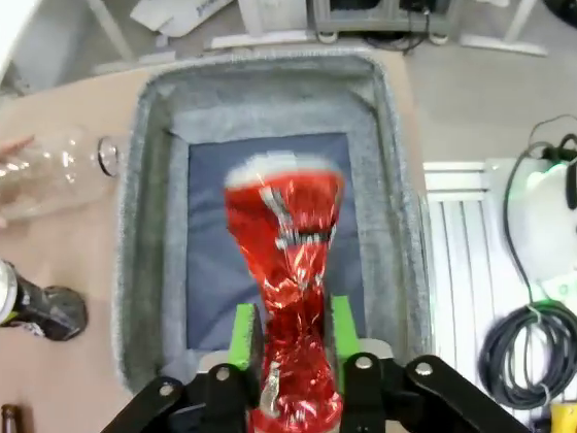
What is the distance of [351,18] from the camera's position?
139.1 centimetres

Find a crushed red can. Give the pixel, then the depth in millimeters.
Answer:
(287,284), 148 millimeters

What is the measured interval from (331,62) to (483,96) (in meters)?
1.426

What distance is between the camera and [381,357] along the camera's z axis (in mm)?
111

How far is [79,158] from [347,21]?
1386 millimetres

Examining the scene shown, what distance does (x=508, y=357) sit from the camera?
15.82 inches

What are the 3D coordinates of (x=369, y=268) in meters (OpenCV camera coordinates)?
(0.072, 0.046, 0.324)

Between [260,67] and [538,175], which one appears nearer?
[260,67]

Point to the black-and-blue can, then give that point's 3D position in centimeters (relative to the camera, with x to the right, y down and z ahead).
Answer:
[19,299], at (-20.9, 6.3, 23.1)

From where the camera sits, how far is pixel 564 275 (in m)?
0.372

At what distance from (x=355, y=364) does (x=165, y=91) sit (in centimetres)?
31.0

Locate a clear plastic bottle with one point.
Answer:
(49, 168)

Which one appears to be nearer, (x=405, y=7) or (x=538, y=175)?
(x=538, y=175)

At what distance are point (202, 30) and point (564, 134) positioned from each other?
1783mm

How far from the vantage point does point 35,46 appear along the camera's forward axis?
54.53 inches

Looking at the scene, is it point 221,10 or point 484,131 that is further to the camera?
point 221,10

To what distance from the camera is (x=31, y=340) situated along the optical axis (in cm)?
33.2

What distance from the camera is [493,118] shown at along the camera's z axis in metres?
1.389

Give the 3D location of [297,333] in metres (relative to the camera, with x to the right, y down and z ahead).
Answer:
(0.004, 0.048, 0.150)

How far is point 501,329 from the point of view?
40.7 cm
